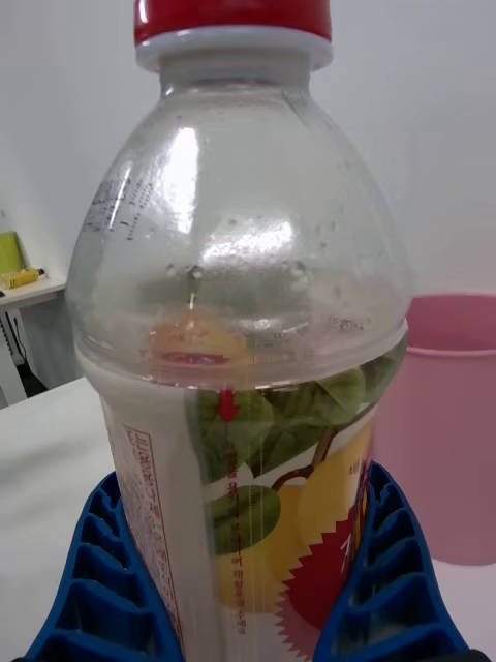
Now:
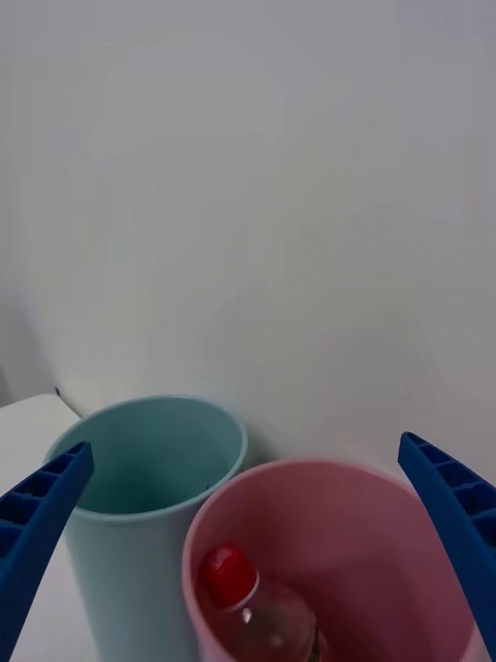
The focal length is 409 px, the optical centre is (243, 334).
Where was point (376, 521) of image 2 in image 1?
[476, 327]
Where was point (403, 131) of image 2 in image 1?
[478, 48]
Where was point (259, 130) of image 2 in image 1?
[369, 73]
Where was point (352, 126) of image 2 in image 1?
[441, 54]
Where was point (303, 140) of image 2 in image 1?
[404, 72]
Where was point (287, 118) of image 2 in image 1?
[391, 60]
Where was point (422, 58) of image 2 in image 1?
out of view
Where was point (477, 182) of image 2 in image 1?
out of view
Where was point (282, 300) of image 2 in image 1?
[391, 190]
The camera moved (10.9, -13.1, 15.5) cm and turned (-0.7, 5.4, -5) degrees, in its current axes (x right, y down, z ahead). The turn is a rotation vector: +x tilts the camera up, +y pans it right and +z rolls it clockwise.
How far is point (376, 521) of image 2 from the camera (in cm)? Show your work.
Same point in image 1: (476, 327)
Lens distortion: small
Without the rotation = (476, 327) rotated by (0.7, -5.4, 5) degrees = (427, 340)
Disparity in y = 340 - 521 = -181 px
Pixels from centre = 340 - 334 = 6 px
Depth = (focal length · move down - pixels from centre · move ahead) / disparity = (409 · (-13.1) - 6 · 15.5) / (-181) = (-5357.9 - 93) / (-181) = -5450.9 / (-181) = 30.1 cm
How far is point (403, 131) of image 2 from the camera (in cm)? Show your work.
Same point in image 1: (478, 48)
Lens distortion: small
Without the rotation = (478, 48) rotated by (0.7, -5.4, 5) degrees = (454, 74)
Disparity in y = 74 - 131 = -57 px
Pixels from centre = 74 - 334 = -260 px
Depth = (focal length · move down - pixels from centre · move ahead) / disparity = (409 · (-13.1) - (-260) · 15.5) / (-57) = (-5357.9 - (-4030)) / (-57) = -1327.9 / (-57) = 23.3 cm
